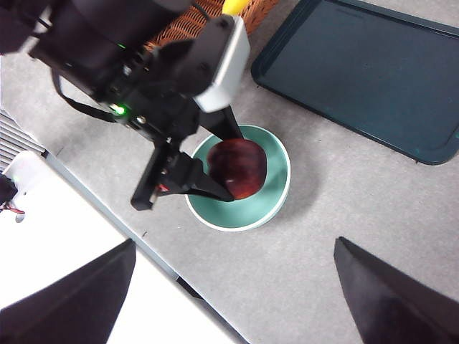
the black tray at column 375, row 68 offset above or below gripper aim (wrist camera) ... Up by 4.6 cm
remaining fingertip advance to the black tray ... 30.5 cm
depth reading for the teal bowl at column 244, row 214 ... 35.5 cm
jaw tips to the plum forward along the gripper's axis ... 16.7 cm
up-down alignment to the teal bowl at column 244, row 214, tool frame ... Down by 10.1 cm
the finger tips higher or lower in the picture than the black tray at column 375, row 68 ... Lower
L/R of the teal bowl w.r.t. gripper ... Right
